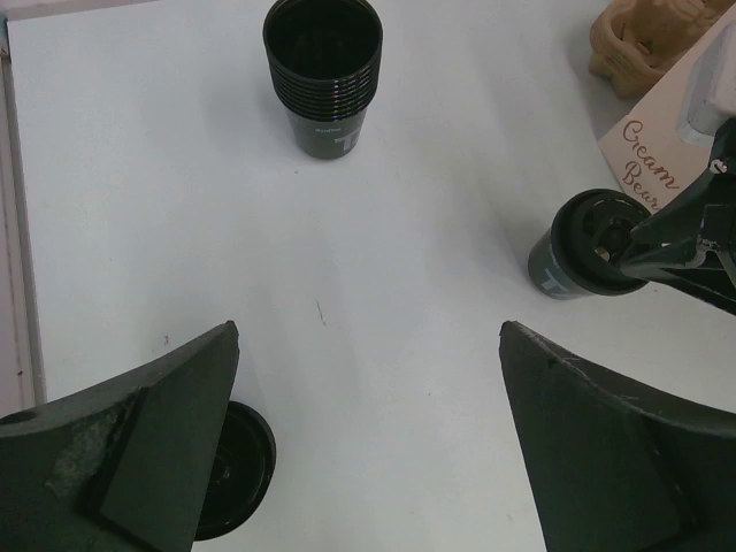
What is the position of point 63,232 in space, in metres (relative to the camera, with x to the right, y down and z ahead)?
(-0.289, -0.044, 0.416)

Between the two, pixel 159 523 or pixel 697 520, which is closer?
pixel 697 520

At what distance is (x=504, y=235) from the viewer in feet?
1.48

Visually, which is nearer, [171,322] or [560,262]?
[560,262]

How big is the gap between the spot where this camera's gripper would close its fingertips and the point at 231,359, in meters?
0.04

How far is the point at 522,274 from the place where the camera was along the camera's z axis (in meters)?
0.44

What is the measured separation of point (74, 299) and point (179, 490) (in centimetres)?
37.4

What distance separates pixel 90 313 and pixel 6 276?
82 mm

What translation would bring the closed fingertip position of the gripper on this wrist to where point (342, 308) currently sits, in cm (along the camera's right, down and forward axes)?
(-2.6, 0.9, 27.1)

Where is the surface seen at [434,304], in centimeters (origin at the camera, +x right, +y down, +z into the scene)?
(5.9, 2.3, 42.8)

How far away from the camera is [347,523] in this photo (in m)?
0.38

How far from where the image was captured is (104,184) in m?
0.43

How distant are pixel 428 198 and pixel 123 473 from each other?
40.4 centimetres

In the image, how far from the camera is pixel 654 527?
0.07 m

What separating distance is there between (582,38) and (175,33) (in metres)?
0.46

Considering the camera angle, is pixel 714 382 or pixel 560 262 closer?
pixel 560 262

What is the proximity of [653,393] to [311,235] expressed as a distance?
0.37 metres

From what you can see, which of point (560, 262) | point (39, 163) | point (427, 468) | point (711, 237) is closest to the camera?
point (711, 237)

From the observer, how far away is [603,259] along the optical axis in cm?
33.9

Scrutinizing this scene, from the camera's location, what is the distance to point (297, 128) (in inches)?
15.65

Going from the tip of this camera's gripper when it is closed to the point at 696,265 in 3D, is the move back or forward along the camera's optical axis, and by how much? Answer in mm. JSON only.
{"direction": "forward", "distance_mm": 76}

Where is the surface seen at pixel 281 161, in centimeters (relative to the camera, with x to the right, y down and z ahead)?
(-9.2, -11.9, 45.1)

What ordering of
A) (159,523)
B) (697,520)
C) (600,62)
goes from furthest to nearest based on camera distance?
(600,62), (159,523), (697,520)

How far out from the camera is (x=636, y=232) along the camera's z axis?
1.025 feet

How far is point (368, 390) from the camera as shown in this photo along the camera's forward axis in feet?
1.32

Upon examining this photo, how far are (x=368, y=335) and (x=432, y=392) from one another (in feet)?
0.26

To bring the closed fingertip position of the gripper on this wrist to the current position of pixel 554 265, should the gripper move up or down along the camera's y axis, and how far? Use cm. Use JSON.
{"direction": "up", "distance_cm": 2.9}
